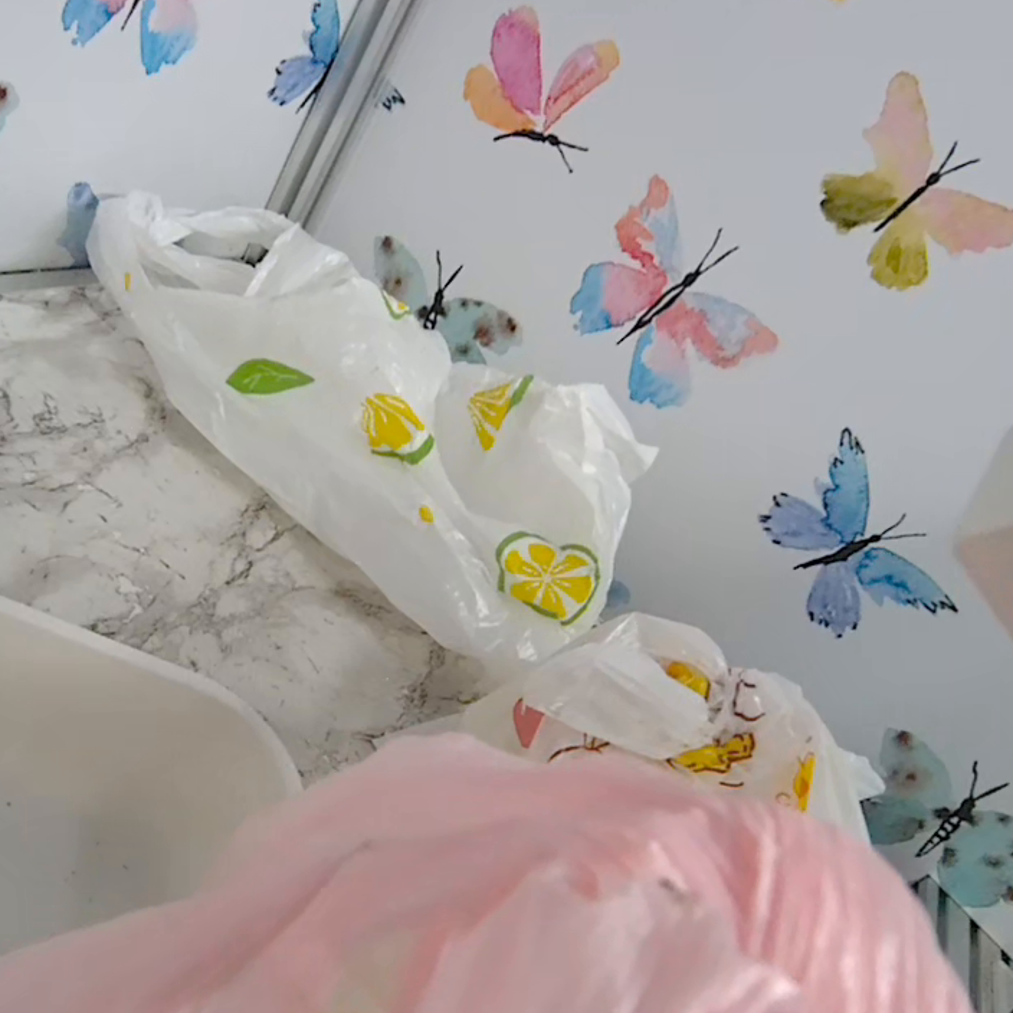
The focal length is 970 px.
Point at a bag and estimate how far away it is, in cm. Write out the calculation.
Location: (446, 471)
Edges: (116, 300), (610, 563)
Size in the image = √((610 - 116)² + (563 - 300)²) = 560 px
Real size ≈ 34.0 cm
Depth = focal length · real size / size in the image = 970 · 34.0 / 560 = 58.9 cm
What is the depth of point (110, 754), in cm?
39.3
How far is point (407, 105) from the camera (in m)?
0.791
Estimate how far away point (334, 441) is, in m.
0.568
